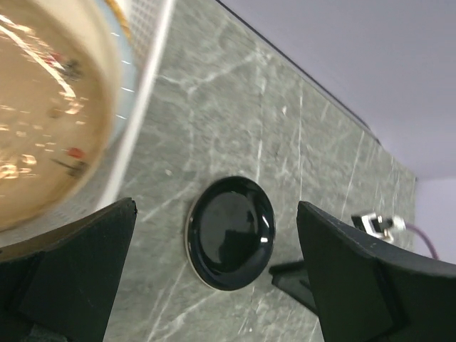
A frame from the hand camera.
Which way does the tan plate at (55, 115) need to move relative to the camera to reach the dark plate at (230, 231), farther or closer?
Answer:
farther
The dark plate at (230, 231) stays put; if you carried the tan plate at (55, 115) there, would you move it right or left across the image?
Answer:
right
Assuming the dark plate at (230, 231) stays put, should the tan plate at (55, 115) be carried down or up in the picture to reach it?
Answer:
down
